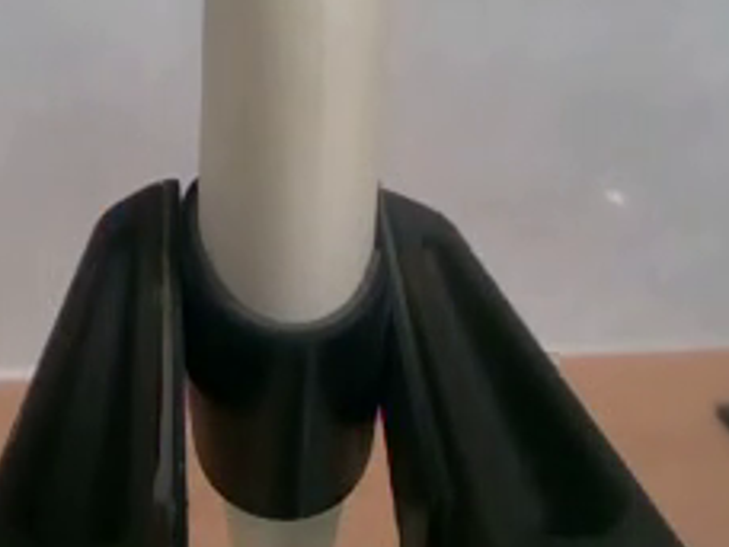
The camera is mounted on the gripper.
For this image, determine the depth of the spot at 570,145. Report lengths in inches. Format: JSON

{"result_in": 30.5}

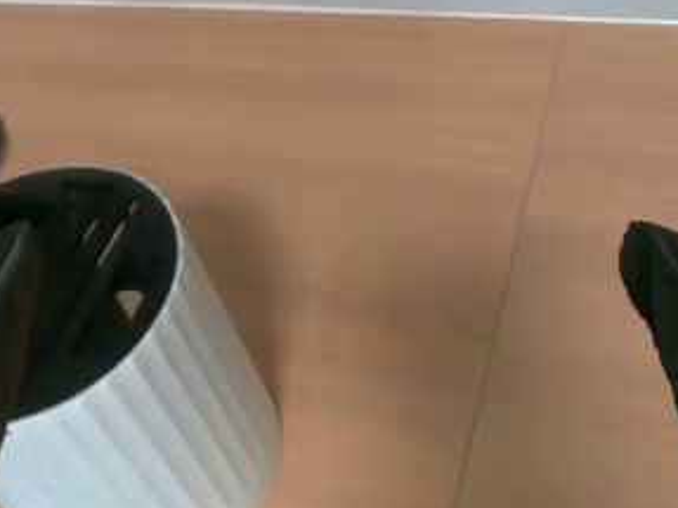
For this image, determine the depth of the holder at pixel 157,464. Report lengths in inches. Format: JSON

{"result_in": 14.0}

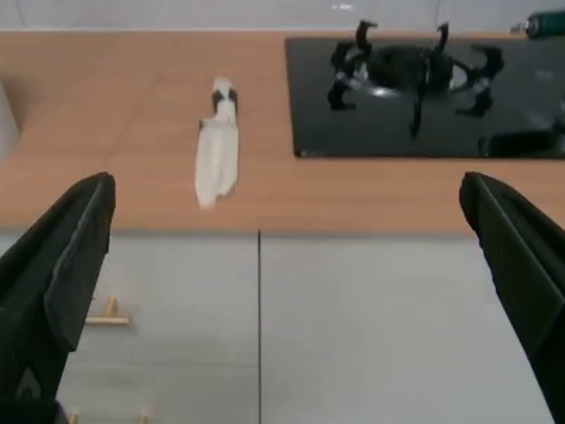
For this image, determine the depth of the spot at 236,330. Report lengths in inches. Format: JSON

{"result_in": 21.4}

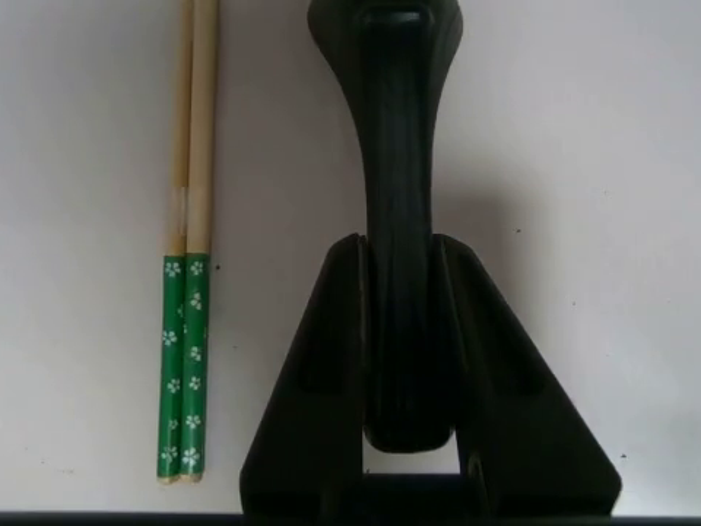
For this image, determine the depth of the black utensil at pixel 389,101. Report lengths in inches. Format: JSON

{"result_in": 4.6}

